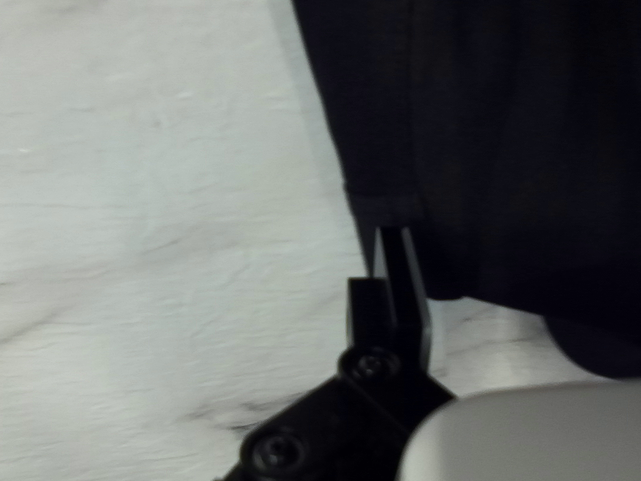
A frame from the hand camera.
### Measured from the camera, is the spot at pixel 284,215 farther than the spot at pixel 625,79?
Yes.

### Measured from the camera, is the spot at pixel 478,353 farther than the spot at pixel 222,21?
Yes.

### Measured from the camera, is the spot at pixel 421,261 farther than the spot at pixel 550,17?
Yes.

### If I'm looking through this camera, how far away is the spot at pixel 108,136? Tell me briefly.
Depth: 6.2in.

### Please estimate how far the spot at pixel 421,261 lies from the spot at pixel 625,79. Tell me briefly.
About 2.4in.

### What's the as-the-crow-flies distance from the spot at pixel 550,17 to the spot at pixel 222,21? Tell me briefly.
About 2.8in apart.

